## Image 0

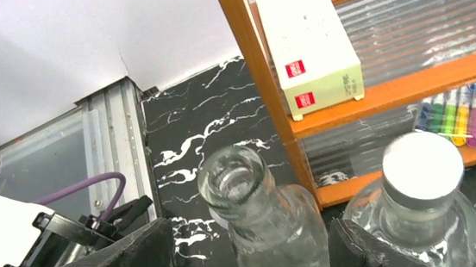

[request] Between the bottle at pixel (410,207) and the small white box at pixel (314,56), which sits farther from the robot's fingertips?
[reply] The small white box
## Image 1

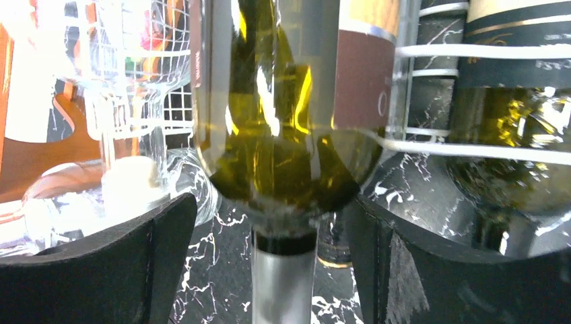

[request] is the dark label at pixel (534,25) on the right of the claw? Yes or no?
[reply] Yes
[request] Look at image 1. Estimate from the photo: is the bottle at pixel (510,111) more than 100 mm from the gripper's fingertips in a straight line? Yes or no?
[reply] Yes
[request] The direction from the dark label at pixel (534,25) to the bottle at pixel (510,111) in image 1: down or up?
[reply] Down
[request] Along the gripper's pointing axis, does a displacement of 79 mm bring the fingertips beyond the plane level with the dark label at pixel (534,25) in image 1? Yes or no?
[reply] Yes
